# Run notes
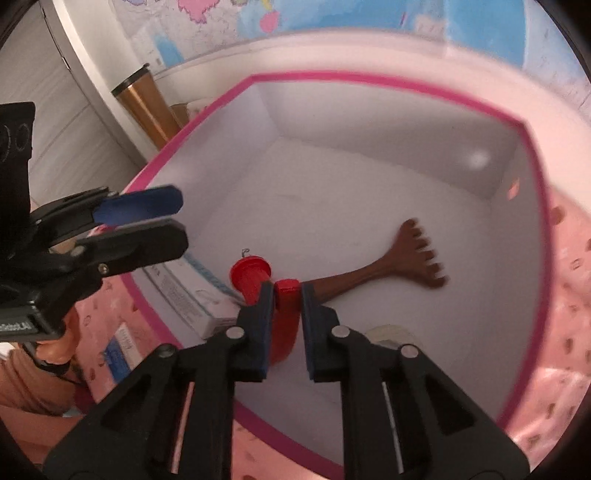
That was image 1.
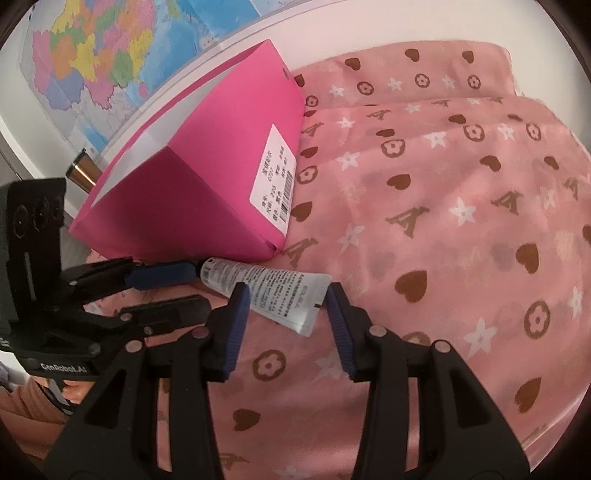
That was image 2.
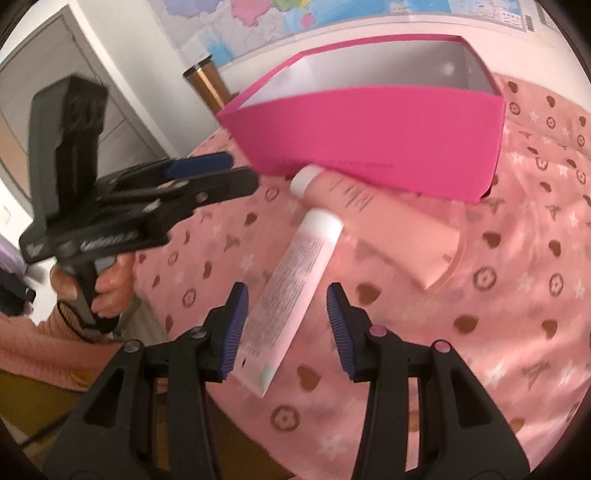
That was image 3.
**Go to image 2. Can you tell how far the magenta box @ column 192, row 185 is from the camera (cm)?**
10.1

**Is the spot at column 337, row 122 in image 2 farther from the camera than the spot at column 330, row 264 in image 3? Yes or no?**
yes

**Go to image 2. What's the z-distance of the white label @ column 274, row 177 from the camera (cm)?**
16.3

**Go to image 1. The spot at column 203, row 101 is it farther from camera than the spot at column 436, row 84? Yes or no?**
yes

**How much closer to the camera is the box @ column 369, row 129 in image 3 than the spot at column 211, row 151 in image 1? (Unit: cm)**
6.5

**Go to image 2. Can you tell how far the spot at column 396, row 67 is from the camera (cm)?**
19.9

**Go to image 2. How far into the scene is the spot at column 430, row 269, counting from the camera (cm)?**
10.4

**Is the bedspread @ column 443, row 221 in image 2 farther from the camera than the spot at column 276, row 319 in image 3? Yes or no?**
no

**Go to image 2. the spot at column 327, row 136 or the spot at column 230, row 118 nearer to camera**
spot at column 230, row 118

